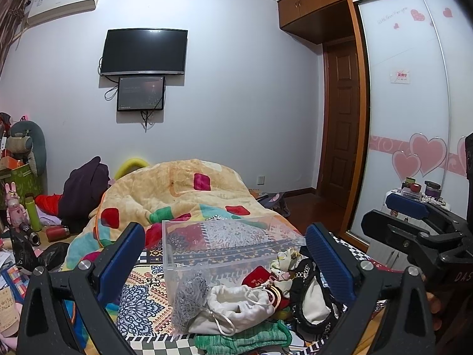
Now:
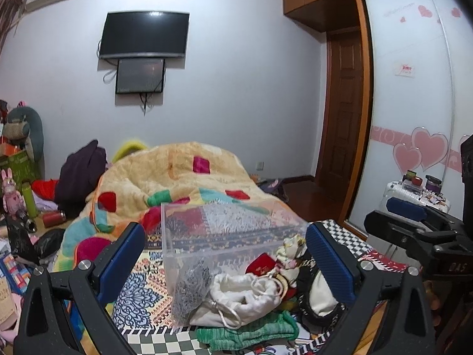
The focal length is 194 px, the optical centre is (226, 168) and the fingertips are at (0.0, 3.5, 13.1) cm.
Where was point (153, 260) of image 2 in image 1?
[155, 274]
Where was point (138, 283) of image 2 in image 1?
[140, 295]
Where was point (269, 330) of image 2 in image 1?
[263, 337]
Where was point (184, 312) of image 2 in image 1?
[183, 320]
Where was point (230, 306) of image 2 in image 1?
[225, 315]
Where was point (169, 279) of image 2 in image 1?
[170, 291]
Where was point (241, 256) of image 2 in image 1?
[239, 269]
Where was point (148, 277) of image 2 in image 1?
[150, 289]
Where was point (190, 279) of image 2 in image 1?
[188, 290]
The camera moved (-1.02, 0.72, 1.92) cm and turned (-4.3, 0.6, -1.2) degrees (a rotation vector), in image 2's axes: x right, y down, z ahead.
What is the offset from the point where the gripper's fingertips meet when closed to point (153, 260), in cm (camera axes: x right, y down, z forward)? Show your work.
In image 1: (155, 274)
Lens distortion: too large to triangulate
Depth by eye ≈ 29.5 cm
Right of the camera ≈ -12.9 cm
Down from the camera ≈ 16.1 cm
Offset = (right, down, depth) - fingertips = (-12.9, 16.1, 29.5) - (0.0, 3.5, 13.1) = (-12.9, 12.6, 16.4) cm
Between the fingers? no
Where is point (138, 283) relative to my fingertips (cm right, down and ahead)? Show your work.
In image 1: (140, 295)
Lens distortion: too large to triangulate
Depth by eye ≈ 23.5 cm
Right of the camera ≈ -13.4 cm
Down from the camera ≈ 17.4 cm
Offset = (right, down, depth) - fingertips = (-13.4, 17.4, 23.5) - (0.0, 3.5, 13.1) = (-13.4, 13.9, 10.4) cm
Between the fingers? no
